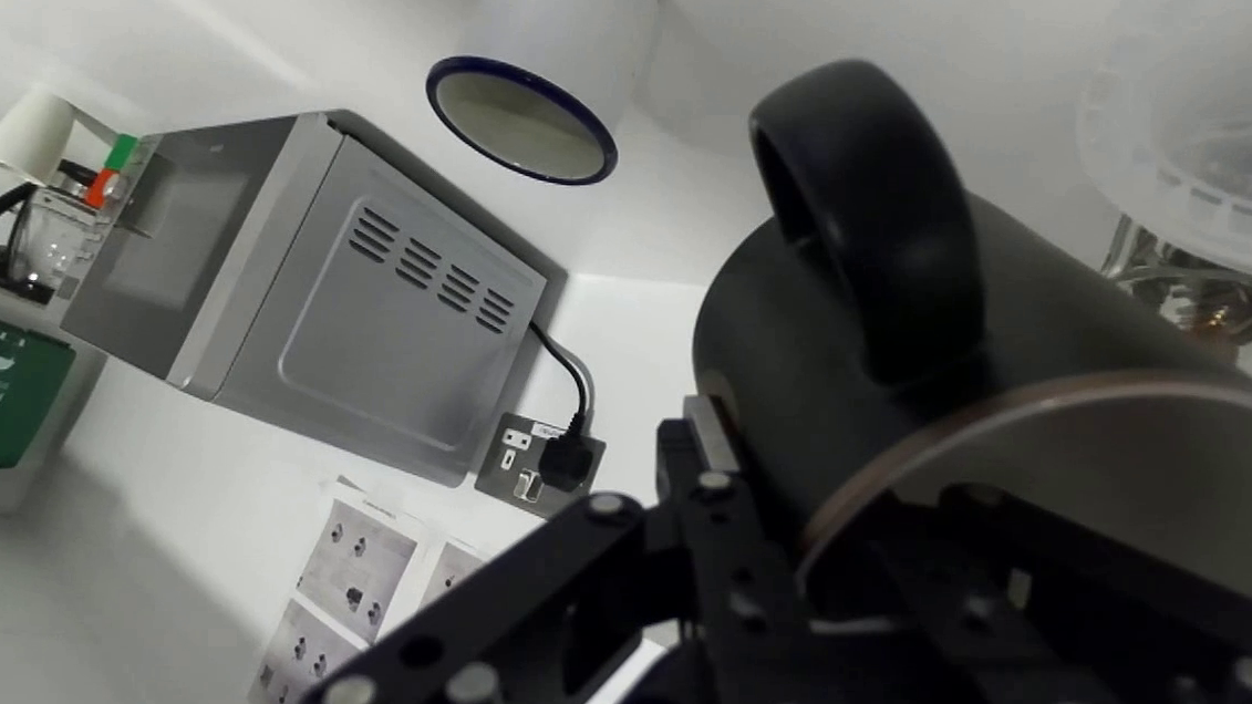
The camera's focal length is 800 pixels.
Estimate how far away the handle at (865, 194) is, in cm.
12.7
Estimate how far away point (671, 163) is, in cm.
49.1
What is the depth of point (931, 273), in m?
0.117
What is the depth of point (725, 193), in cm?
50.2
